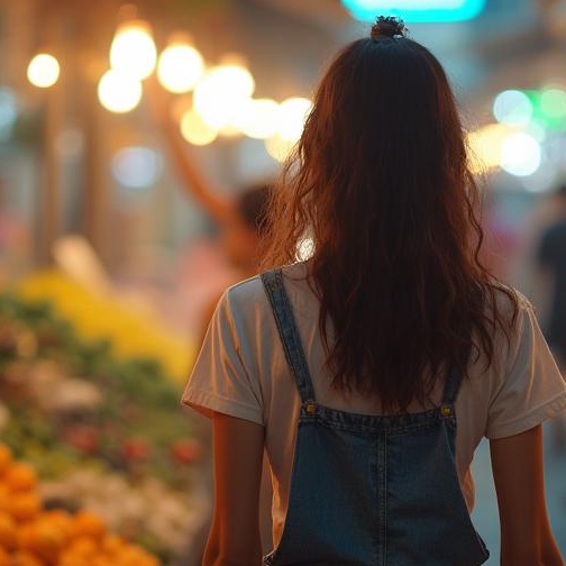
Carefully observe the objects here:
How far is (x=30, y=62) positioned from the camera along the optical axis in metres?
7.88

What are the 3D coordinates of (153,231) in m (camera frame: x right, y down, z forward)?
(-1.62, -0.64, 21.00)

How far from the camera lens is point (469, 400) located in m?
2.79

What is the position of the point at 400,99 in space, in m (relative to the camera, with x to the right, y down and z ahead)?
(0.19, -0.30, 2.74)

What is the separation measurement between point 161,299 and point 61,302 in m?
4.40

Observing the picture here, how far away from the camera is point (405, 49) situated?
2.75m

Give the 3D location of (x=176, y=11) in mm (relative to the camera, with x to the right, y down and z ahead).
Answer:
(-704, -1803, 11111)

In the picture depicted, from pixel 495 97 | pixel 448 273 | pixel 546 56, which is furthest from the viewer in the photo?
pixel 495 97

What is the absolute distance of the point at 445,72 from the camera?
284 centimetres

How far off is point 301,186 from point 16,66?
1077 cm

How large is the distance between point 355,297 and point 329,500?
0.34 m

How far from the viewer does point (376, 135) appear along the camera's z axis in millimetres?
2738

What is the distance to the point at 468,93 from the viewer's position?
10.2 feet

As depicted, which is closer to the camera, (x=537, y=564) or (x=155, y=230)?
(x=537, y=564)

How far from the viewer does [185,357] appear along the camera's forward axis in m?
10.5

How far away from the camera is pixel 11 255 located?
15965mm

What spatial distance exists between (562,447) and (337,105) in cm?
1227

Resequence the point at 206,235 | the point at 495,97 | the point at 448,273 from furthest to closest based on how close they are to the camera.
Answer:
the point at 495,97 → the point at 206,235 → the point at 448,273

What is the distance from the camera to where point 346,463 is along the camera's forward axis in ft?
9.00

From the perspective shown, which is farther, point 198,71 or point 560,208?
point 560,208

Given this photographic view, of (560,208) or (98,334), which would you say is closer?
(98,334)

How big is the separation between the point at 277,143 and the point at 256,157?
16.8m

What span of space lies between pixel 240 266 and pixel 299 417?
3.81 metres
